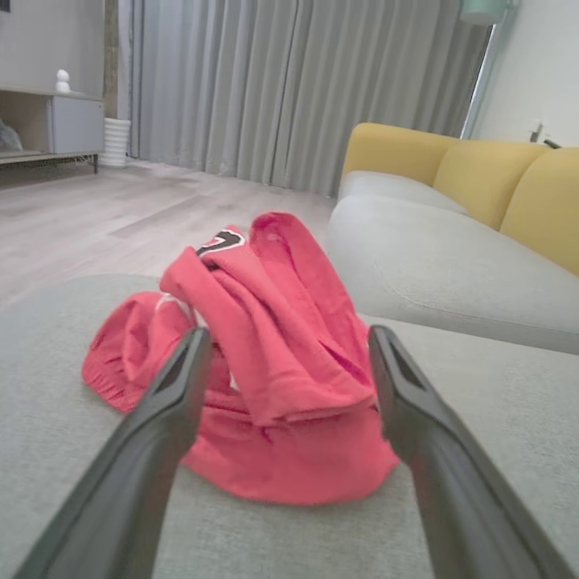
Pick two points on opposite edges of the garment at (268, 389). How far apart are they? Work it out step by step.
Physical size ≈ 17.3 cm
Edge pixels: (166, 270), (361, 497)
Apparent size = √((361 − 166)² + (497 − 270)²) = 299 px
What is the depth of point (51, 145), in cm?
222.8
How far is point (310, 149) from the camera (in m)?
3.52
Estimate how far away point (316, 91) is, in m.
3.33
